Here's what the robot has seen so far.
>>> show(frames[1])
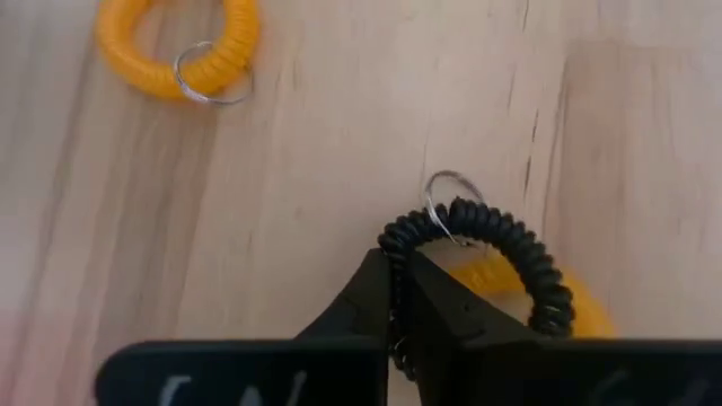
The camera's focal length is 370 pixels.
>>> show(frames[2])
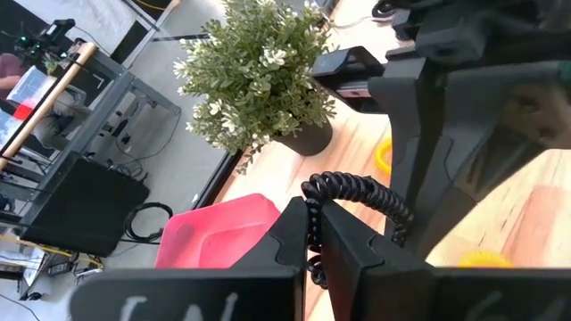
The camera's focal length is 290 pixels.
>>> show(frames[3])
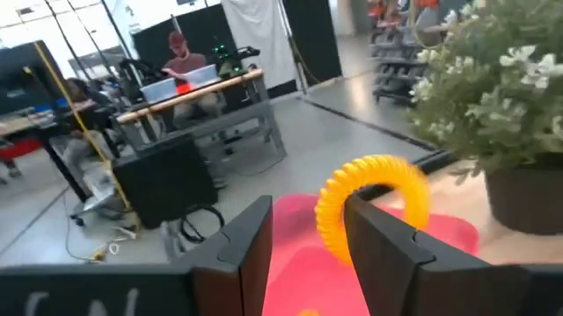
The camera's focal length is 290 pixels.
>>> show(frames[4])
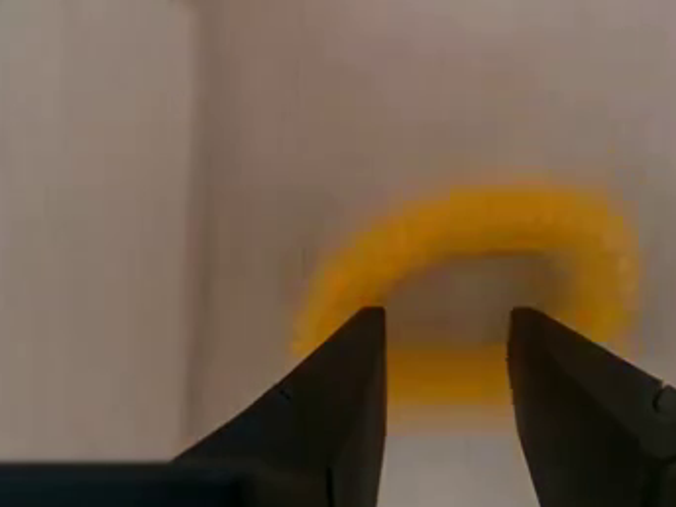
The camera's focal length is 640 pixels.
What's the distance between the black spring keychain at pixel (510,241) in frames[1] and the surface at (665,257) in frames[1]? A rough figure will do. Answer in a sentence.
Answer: A string stretched from the black spring keychain at pixel (510,241) in frames[1] to the surface at (665,257) in frames[1] would measure 6 cm.
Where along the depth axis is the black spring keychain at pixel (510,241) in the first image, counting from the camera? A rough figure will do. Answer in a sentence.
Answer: The camera depth at the black spring keychain at pixel (510,241) in the first image is 10 cm.
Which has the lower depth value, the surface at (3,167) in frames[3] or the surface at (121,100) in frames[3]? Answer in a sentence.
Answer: The surface at (3,167) in frames[3] and the surface at (121,100) in frames[3] differ in depth, and the closer of them is the surface at (121,100) in frames[3].
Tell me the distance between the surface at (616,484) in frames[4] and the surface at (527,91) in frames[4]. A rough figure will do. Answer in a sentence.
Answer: The Euclidean distance from the surface at (616,484) in frames[4] to the surface at (527,91) in frames[4] measures 8 cm.
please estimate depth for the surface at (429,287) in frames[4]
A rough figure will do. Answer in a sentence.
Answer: The range from the camera to the surface at (429,287) in frames[4] is 13 cm.
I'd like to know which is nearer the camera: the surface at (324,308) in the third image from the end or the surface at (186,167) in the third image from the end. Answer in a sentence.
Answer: Between the surface at (324,308) in the third image from the end and the surface at (186,167) in the third image from the end, the one more in the foreground is the surface at (324,308) in the third image from the end.
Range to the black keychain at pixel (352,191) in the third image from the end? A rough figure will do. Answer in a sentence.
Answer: The range from the camera to the black keychain at pixel (352,191) in the third image from the end is 11 cm.
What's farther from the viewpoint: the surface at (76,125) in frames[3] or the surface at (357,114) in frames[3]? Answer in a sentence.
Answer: For the surface at (76,125) in frames[3] versus the surface at (357,114) in frames[3], the deeper object is the surface at (357,114) in frames[3].
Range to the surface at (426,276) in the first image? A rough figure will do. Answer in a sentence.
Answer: The surface at (426,276) in the first image is at a depth of 9 cm.
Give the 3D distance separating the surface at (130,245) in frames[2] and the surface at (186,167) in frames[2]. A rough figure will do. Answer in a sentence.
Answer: As the crow flies, the surface at (130,245) in frames[2] to the surface at (186,167) in frames[2] is 70 cm.
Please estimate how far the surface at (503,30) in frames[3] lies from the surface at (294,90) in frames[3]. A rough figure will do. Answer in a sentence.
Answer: In the real scene, the surface at (503,30) in frames[3] and the surface at (294,90) in frames[3] are separated by 512 cm, point to point.
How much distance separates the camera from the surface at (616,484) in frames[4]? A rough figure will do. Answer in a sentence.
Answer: The surface at (616,484) in frames[4] sits 7 cm from the camera.
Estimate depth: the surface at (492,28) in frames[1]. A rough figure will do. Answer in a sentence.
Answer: Looking through the camera, the surface at (492,28) in frames[1] is about 12 cm away.
